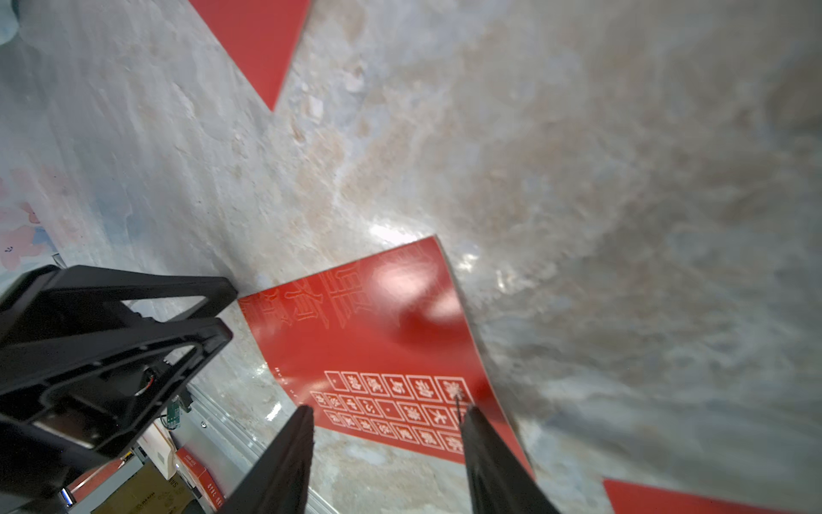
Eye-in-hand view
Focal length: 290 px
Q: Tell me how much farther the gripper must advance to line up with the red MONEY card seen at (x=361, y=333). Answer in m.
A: About 0.032 meters.
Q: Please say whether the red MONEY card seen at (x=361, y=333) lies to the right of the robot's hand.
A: Nope.
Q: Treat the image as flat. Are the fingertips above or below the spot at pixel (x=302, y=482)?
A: Above.
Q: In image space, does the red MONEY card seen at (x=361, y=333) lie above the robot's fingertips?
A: Yep.
